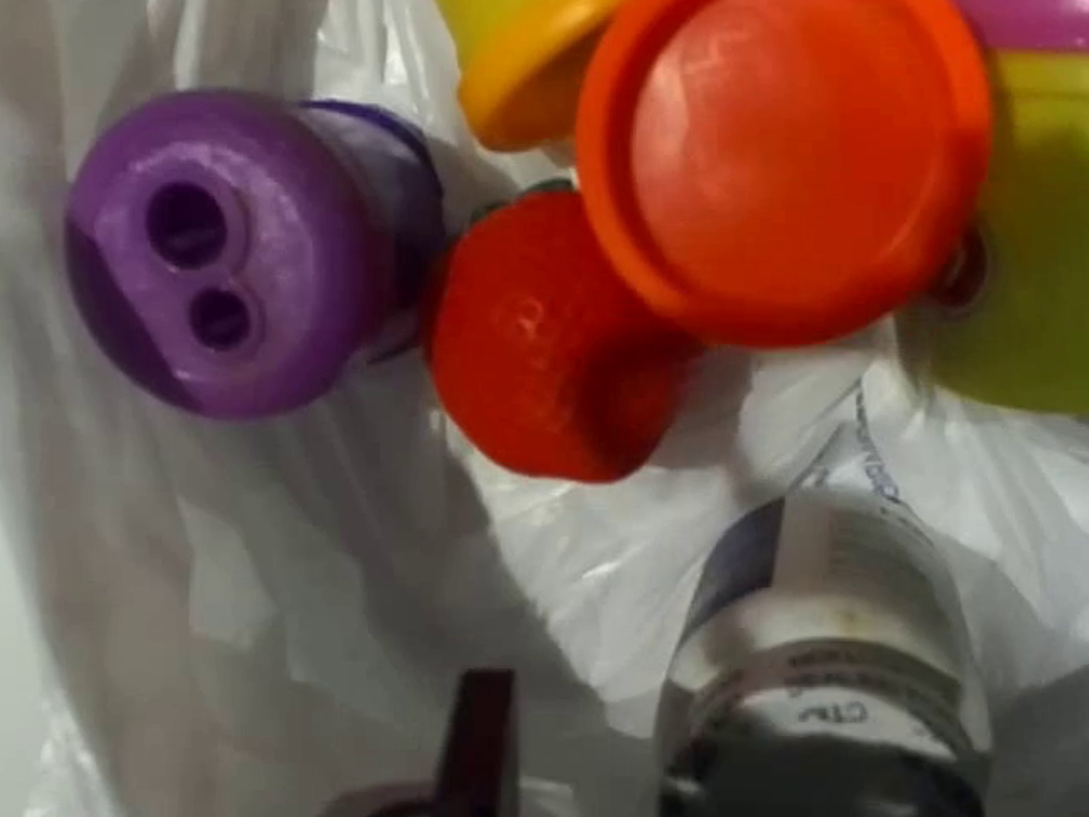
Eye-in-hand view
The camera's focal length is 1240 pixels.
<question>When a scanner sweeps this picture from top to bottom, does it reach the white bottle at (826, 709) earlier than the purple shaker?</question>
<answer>No.</answer>
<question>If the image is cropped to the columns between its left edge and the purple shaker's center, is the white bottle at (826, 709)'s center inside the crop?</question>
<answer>No.</answer>
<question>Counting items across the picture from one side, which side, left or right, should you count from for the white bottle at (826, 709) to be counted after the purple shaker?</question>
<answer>Left.</answer>
